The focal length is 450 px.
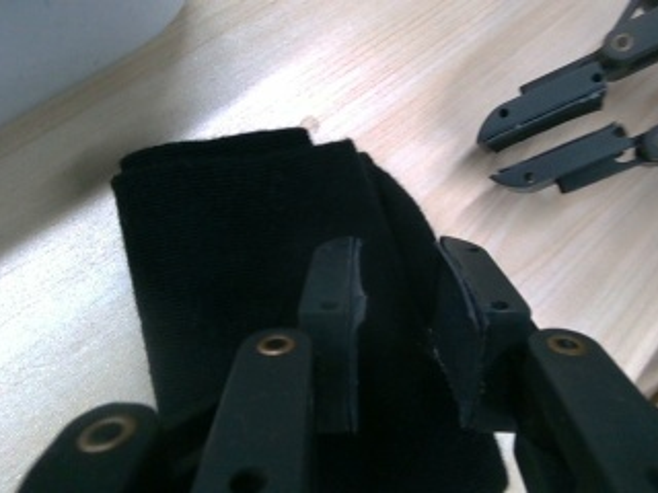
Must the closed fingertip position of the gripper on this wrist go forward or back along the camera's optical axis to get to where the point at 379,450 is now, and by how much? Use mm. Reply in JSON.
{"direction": "back", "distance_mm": 24}

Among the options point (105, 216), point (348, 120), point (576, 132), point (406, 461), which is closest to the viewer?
point (406, 461)

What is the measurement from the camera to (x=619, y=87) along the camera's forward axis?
18.7 cm

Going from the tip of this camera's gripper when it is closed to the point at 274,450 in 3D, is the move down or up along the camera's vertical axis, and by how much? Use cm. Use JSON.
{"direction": "down", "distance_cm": 1.6}

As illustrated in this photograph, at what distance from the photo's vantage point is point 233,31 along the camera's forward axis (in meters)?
0.14

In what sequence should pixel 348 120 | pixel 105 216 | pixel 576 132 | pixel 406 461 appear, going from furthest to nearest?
pixel 576 132 > pixel 348 120 > pixel 105 216 > pixel 406 461

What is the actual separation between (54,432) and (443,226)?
0.413 feet

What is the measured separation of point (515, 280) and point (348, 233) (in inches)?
3.31

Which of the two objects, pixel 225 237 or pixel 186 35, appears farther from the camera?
pixel 186 35

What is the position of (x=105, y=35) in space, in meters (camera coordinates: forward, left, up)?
(0.110, 0.054, 0.051)

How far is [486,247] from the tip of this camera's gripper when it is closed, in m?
0.06

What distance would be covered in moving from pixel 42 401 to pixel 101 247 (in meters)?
0.04

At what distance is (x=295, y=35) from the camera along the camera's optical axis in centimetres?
14.7

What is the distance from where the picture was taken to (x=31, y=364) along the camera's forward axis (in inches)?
4.50

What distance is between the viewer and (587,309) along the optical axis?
165 mm

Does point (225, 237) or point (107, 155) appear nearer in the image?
point (225, 237)

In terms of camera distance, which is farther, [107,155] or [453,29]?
[453,29]

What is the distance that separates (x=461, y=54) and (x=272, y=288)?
122 millimetres

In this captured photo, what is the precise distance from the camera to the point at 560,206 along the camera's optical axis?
0.554 feet

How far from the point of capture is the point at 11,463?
0.362 feet

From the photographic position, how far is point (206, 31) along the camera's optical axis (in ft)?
0.46

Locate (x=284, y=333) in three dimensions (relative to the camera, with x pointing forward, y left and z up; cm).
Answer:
(7.4, 0.7, -1.4)

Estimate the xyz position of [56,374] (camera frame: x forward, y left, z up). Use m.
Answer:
(0.116, 0.068, -0.032)

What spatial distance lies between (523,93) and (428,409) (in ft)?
0.35

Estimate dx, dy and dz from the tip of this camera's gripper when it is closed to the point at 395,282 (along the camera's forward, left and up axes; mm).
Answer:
(-13, 1, -1)

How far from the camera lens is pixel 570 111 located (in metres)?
0.13

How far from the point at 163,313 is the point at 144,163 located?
0.03 m
